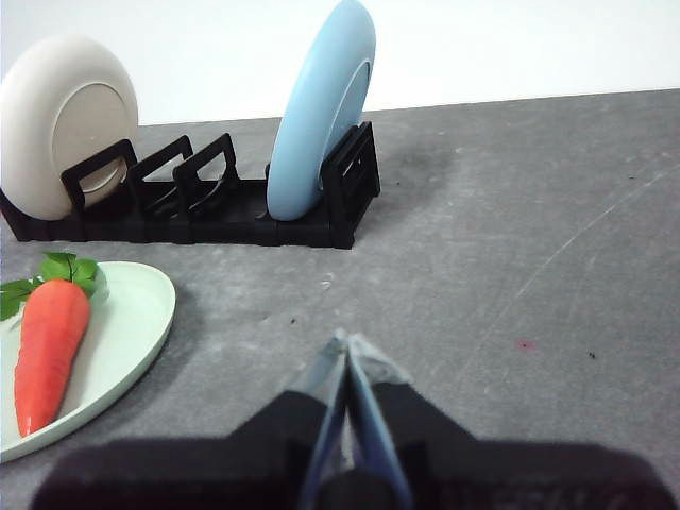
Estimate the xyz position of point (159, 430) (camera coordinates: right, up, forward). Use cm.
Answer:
(-11.1, -10.5, 28.4)

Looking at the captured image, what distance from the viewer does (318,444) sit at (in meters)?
0.082

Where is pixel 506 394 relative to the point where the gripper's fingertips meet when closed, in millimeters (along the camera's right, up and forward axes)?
(87, -52, 133)

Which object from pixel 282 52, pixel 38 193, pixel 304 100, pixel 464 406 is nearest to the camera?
pixel 464 406

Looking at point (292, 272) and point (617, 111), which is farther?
point (617, 111)

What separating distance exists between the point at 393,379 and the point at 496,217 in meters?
0.355

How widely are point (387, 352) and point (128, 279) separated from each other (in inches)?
9.22

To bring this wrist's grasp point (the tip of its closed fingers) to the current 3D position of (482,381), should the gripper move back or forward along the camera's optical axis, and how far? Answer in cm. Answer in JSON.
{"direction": "forward", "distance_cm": 14.3}

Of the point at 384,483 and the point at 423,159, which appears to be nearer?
the point at 384,483

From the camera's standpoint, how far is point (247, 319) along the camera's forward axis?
0.361 metres

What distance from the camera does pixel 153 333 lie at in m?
0.352

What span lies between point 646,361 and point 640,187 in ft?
0.732

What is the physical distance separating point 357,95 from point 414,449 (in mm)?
395

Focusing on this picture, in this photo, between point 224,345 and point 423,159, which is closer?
point 224,345

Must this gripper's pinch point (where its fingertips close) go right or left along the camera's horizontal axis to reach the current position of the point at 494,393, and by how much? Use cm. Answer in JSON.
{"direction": "right", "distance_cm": 8.2}

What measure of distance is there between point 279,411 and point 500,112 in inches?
26.10

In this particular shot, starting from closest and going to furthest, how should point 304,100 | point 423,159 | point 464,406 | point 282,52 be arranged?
1. point 464,406
2. point 304,100
3. point 423,159
4. point 282,52

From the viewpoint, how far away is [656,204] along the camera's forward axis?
0.405 m

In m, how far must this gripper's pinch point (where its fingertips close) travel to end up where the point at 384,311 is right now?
0.211

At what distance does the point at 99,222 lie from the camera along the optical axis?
0.505m

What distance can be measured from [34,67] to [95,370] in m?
0.274

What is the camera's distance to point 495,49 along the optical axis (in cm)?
68.0

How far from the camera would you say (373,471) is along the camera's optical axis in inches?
3.63

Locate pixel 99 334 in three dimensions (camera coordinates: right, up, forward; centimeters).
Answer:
(-19.3, -6.2, 37.2)

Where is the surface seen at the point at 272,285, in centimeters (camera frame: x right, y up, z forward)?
(-6.3, -2.6, 39.5)

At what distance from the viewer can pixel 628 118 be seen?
0.575 meters

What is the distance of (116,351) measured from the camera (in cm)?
34.9
